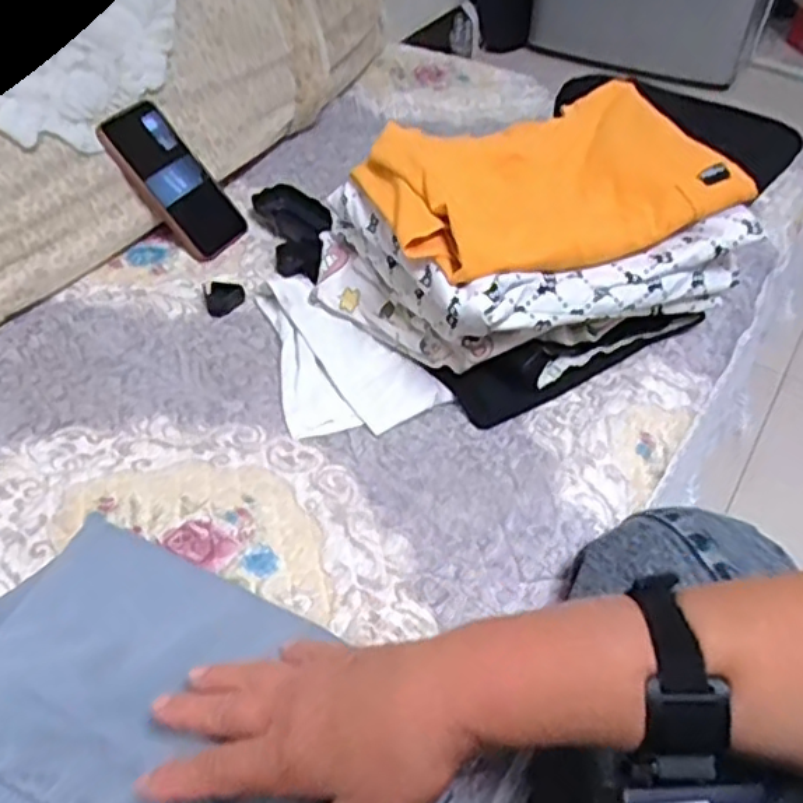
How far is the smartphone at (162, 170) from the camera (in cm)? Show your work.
Edge pixels: (116, 113), (225, 249)
Real span across the view ≈ 17.4 cm
Apparent span = √((225 − 116)² + (249 − 113)²) = 174 px
Focal length ≈ 790 px
Distance = focal length × real span ÷ apparent span = 790 × 17.4 ÷ 174 = 79.0 cm
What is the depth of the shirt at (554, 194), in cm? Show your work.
Edge pixels: (387, 225), (729, 159)
Real span across the view ≈ 28.4 cm
Apparent span = √((729 − 387)² + (225 − 159)²) = 348 px
Distance = focal length × real span ÷ apparent span = 790 × 28.4 ÷ 348 = 64.5 cm
